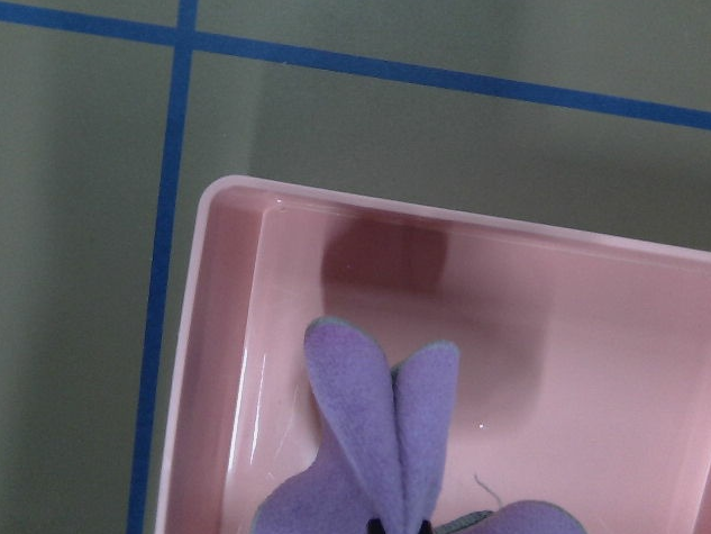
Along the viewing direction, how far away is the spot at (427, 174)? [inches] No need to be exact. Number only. 12
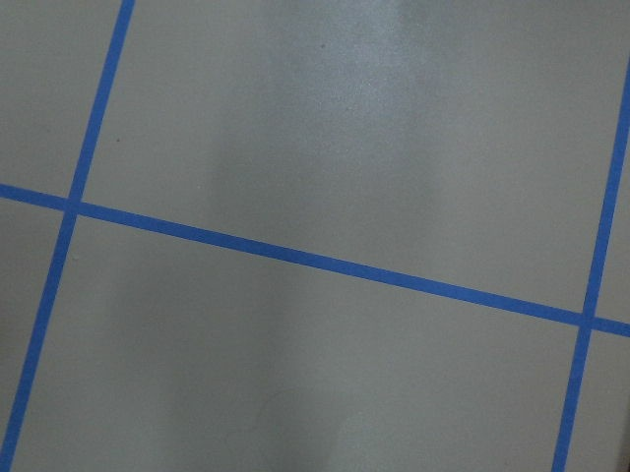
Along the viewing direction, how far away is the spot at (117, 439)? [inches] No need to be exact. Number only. 13
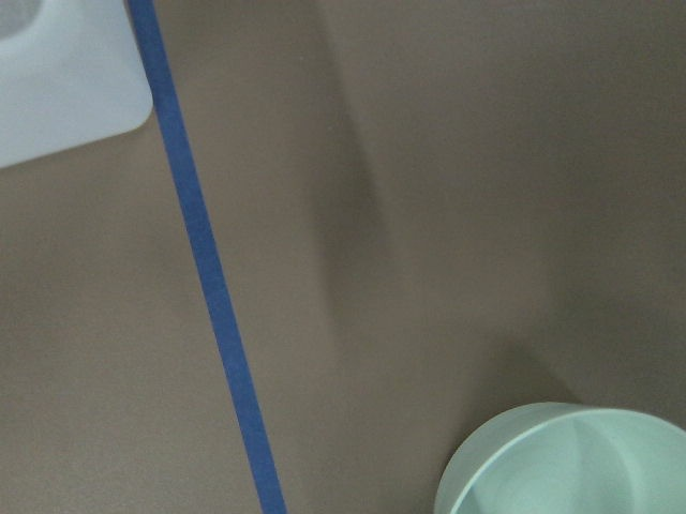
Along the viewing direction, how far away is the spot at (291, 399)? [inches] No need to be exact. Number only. 8
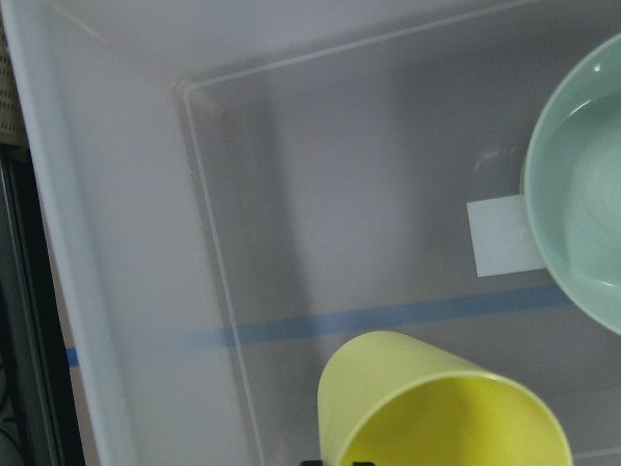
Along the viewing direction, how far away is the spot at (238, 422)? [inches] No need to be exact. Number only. 9
